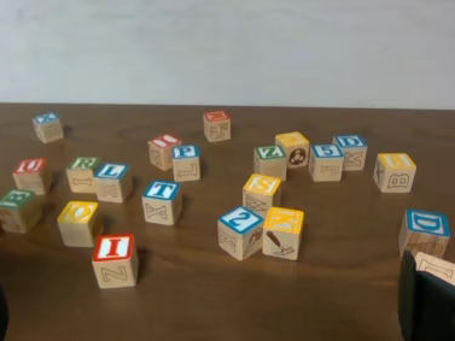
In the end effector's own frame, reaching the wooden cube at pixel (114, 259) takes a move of 6.6 centimeters to the left, 11.4 centimeters down and 16.9 centimeters forward.
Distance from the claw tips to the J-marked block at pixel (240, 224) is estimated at 23.1 centimeters.
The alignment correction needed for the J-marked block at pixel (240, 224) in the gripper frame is 3.2 centimeters to the right and 10.4 centimeters down.
